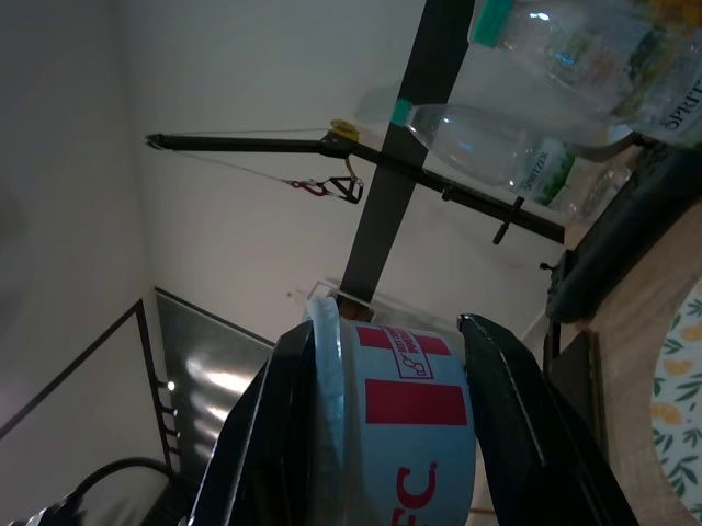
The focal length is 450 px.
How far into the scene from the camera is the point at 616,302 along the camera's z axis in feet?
1.278

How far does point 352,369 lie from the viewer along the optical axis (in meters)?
0.089

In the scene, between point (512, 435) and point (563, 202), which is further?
point (563, 202)

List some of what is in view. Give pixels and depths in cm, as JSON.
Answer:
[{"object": "tub", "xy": [399, 422], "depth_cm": 8.5}]

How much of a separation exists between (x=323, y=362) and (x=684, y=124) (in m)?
0.244

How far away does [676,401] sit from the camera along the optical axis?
0.239 metres

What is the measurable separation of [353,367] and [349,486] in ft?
0.072

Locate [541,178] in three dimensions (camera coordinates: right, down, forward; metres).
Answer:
(0.177, -0.075, 0.400)

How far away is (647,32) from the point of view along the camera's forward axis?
210 millimetres

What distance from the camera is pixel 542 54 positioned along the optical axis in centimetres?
24.4

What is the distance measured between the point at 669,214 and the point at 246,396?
0.364 metres

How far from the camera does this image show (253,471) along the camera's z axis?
0.209ft

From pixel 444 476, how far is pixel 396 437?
1.2 cm

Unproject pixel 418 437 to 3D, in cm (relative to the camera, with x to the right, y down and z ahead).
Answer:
(1.3, 3.5, 8.5)

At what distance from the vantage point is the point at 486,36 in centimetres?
25.5

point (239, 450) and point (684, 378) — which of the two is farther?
point (684, 378)

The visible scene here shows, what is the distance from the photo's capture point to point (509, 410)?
74 millimetres

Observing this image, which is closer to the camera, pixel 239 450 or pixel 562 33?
pixel 239 450
